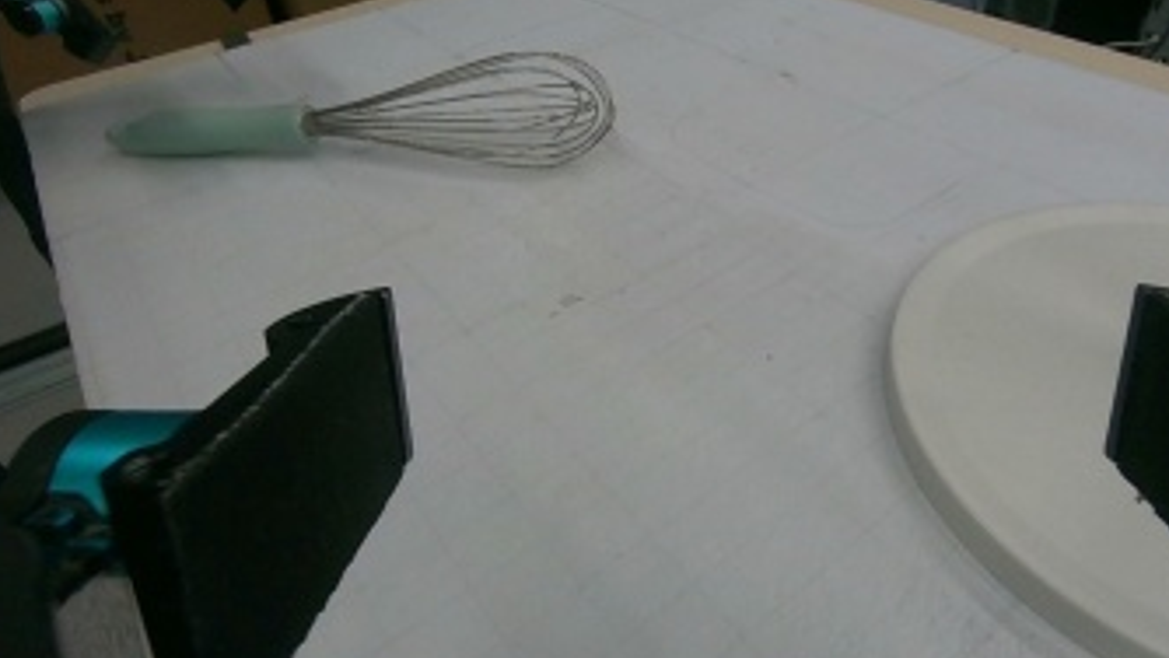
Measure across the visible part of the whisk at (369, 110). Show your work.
True size: about 25.1 cm
Opposite edges: (159, 110), (614, 110)
Size in pixels = 614 - 159 = 455 px
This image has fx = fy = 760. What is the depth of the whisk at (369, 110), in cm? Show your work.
Distance from the camera = focal length * true size / size in pixels = 760 * 25.1 / 455 = 41.9 cm
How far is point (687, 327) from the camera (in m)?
0.284
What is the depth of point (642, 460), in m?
0.236
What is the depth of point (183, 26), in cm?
165.9
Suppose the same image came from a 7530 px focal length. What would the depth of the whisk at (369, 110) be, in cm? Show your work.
Distance from the camera = focal length * true size / size in pixels = 7530 * 25.1 / 455 = 415.4 cm
